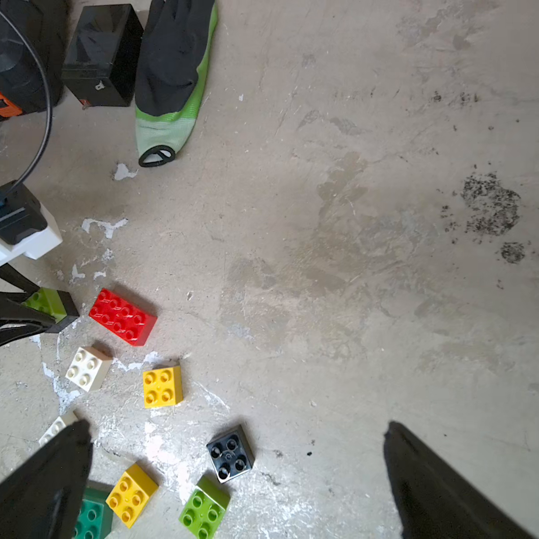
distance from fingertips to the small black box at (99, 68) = 39.4 cm.
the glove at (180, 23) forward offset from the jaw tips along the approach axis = 39.5 cm.
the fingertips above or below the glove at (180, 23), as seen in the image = Below.
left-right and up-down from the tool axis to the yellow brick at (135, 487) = Left: 8.8 cm, then down: 20.3 cm.
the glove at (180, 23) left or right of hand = Left.
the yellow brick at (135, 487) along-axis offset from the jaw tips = 10.1 cm.
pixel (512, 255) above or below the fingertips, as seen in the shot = Above.
